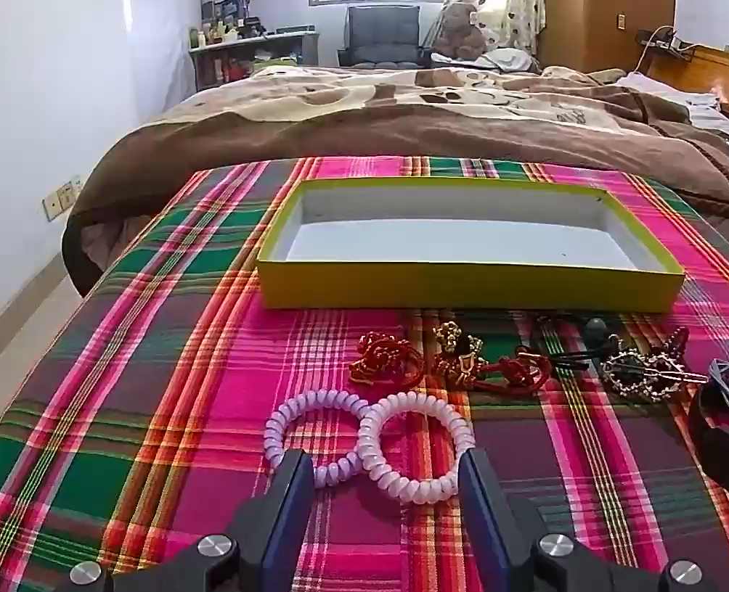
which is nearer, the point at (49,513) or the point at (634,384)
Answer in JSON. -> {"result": "point at (49,513)"}
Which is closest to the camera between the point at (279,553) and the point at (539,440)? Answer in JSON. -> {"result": "point at (279,553)"}
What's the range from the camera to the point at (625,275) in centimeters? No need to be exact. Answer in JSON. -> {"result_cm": 25}
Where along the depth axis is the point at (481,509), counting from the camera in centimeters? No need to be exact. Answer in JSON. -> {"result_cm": 8}
